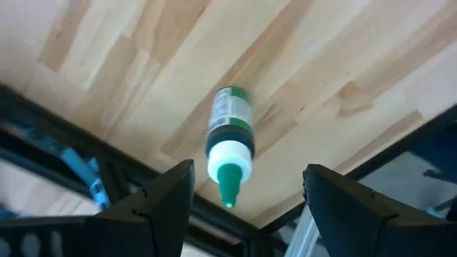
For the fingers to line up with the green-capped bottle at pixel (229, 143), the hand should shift 1 cm left.
